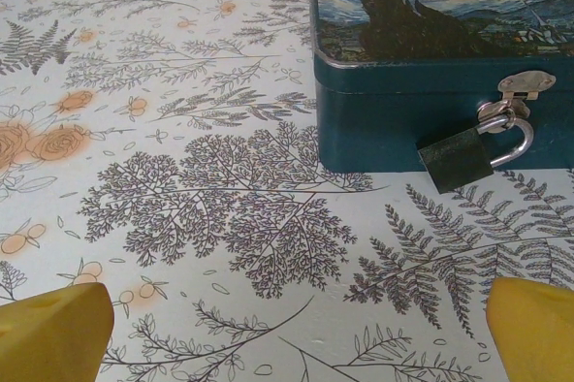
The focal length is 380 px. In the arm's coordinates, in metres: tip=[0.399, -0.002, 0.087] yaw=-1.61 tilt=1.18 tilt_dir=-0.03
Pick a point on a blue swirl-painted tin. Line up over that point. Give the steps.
Blue swirl-painted tin: pixel (390, 117)
Going straight down, the gripper lands at: (305, 372)
Offset right in the image ≈ 0.043 m
Offset up in the image ≈ 0.094 m
Image right, in the arm's axes = (cos(yaw), sin(yaw)) = (cos(-1.61), sin(-1.61)) = (-0.039, -0.999)
Image up, in the arm's axes = (-sin(yaw), cos(yaw)) = (0.999, -0.039)
Move = offset right × image right + offset up × image up = 0.043 × (-0.039, -0.999) + 0.094 × (0.999, -0.039) = (0.092, -0.047) m
Target = tip + move = (0.399, -0.002) + (0.092, -0.047) = (0.491, -0.049) m
Length of the move = √(0.092² + (-0.047)²) = 0.103 m
Lined up to begin with (within 0.02 m)? 0.103 ≥ 0.02, so no
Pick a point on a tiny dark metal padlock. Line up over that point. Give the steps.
Tiny dark metal padlock: pixel (455, 159)
Going straight down, the gripper lands at: (305, 372)
Offset right in the image ≈ 0.076 m
Offset up in the image ≈ 0.084 m
Image right, in the arm's axes = (cos(yaw), sin(yaw)) = (cos(-1.61), sin(-1.61)) = (-0.039, -0.999)
Image up, in the arm's axes = (-sin(yaw), cos(yaw)) = (0.999, -0.039)
Move = offset right × image right + offset up × image up = 0.076 × (-0.039, -0.999) + 0.084 × (0.999, -0.039) = (0.081, -0.079) m
Target = tip + move = (0.399, -0.002) + (0.081, -0.079) = (0.480, -0.081) m
Length of the move = √(0.081² + (-0.079)²) = 0.113 m
Lined up to begin with (within 0.02 m)? 0.113 ≥ 0.02, so no
